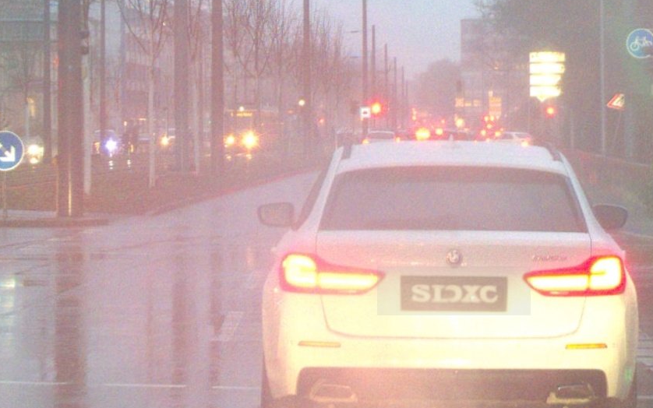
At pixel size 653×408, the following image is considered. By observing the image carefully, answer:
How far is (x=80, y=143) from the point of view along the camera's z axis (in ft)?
135

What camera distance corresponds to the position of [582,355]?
39.4 ft

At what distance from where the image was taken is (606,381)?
12067 mm

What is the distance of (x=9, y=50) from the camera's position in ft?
135

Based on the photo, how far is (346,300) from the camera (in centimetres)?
1209

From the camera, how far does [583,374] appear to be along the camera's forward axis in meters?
12.0

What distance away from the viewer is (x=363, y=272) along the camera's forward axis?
39.6 ft

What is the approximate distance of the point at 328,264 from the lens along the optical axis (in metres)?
12.1
